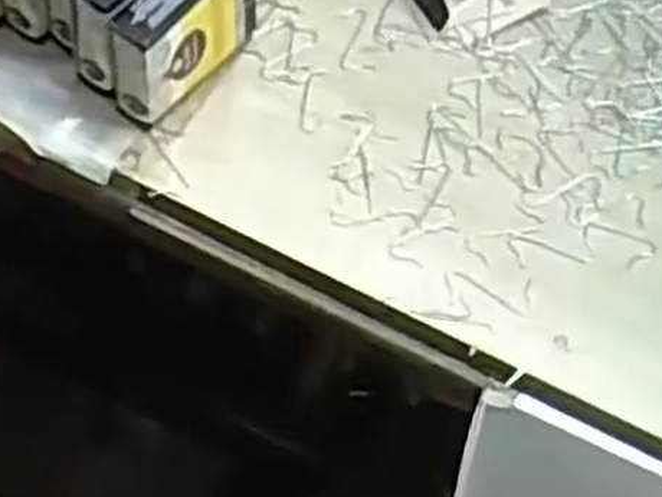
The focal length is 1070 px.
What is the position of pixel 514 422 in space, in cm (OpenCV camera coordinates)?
(8.0, 7.6, 46.7)

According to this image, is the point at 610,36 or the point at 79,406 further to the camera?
the point at 79,406

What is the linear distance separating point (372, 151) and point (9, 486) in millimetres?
749

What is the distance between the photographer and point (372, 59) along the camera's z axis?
1.629ft

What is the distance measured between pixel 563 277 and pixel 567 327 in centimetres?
2.3

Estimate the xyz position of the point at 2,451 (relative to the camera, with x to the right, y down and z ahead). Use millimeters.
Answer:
(-337, 207, 1067)

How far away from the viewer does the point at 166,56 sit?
43.8cm

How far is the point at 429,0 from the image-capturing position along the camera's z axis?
1.660 ft

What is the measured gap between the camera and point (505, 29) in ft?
1.670

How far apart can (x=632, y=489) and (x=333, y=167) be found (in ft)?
0.603

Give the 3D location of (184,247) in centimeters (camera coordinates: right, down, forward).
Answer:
(-6.2, 0.0, 45.6)

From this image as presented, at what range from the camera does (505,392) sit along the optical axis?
16.66 inches

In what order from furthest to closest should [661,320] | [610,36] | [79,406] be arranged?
[79,406] > [610,36] > [661,320]

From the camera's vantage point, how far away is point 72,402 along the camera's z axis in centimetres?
110.5

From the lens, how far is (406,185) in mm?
462

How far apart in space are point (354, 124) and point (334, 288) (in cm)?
7.9

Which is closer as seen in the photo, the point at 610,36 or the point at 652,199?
the point at 652,199

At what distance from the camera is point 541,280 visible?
44.2cm

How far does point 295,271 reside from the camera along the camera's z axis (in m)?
0.443

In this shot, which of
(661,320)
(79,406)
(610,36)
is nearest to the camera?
(661,320)

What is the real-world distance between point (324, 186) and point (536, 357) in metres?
0.115

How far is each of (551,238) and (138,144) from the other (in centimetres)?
18.0
